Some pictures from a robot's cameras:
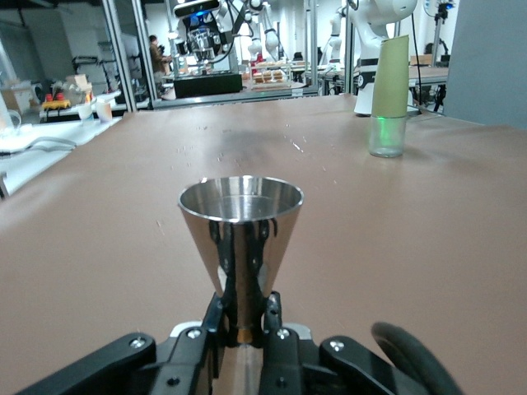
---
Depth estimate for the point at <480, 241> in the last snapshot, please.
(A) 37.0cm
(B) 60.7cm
A
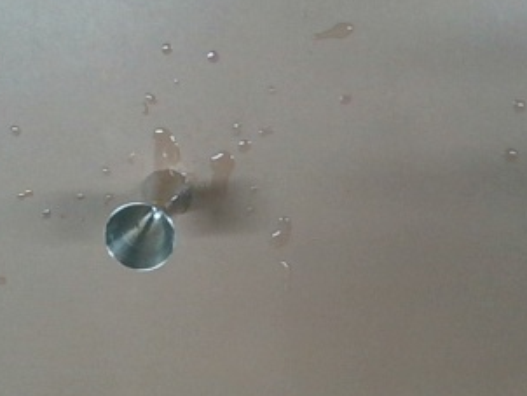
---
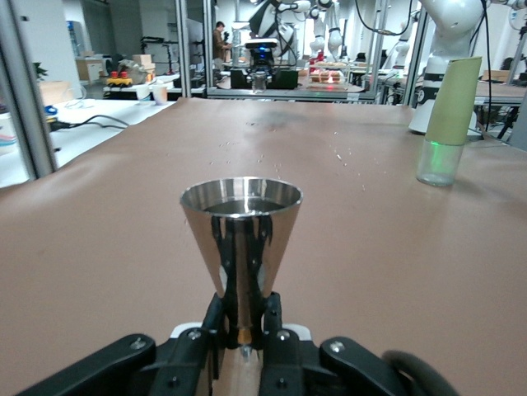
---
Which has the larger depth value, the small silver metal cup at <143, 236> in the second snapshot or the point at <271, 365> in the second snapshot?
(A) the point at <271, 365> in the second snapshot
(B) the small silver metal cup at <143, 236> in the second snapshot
A
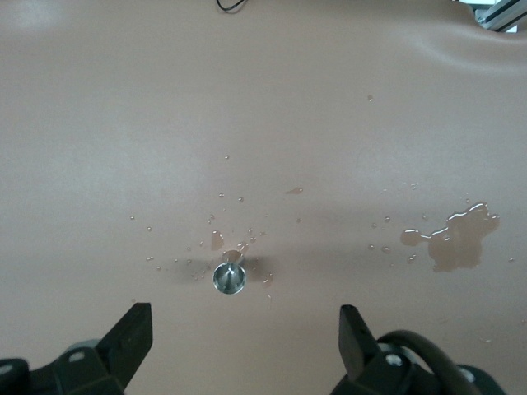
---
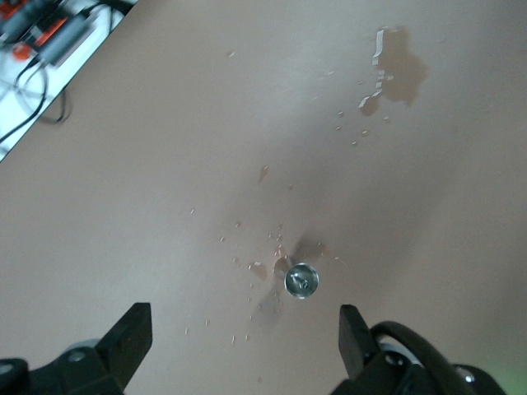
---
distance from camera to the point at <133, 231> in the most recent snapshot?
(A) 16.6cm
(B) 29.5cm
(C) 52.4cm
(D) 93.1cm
C
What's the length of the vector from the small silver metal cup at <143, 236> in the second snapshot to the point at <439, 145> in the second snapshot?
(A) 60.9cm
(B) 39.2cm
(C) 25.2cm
C
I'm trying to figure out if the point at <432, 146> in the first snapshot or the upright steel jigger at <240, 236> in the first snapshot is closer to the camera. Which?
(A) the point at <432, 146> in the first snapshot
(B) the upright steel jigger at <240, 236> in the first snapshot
B
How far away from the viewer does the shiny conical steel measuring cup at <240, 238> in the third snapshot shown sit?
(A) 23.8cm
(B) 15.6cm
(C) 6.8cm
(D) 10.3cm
D
